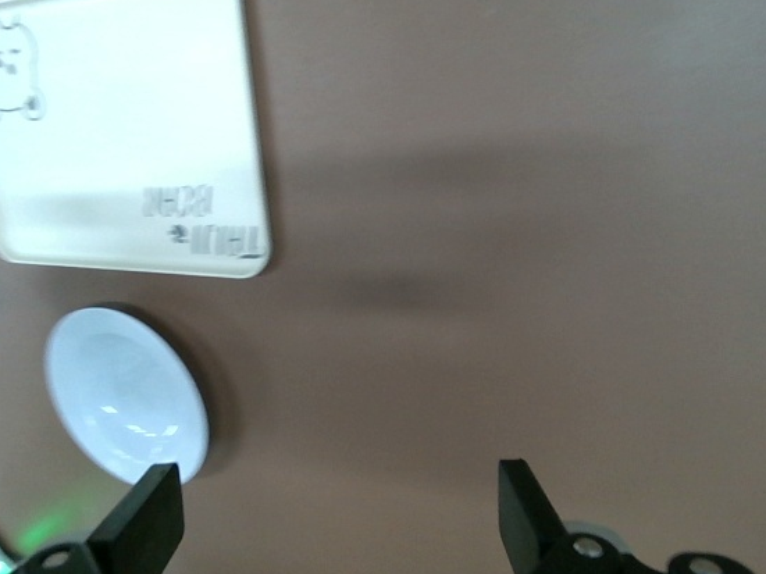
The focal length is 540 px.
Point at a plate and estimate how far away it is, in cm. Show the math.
Position in the image: (125, 396)
Endpoints: (65, 317), (187, 480)
Apparent size = √((187 - 65)² + (480 - 317)²) = 204 px
Physical size ≈ 22.0 cm
Depth = focal length · physical size / apparent size = 540 · 22.0 / 204 = 58.2 cm
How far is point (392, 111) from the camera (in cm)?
41.2
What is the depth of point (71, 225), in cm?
57.3
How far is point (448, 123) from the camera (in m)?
0.399
